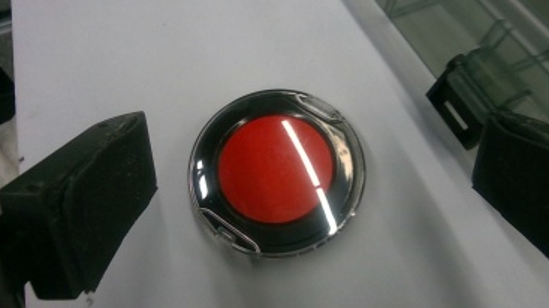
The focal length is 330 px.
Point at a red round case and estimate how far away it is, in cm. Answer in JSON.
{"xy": [275, 171], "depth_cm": 11.6}
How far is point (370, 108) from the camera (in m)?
0.133
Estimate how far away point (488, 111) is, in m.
0.104
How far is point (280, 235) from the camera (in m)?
0.107
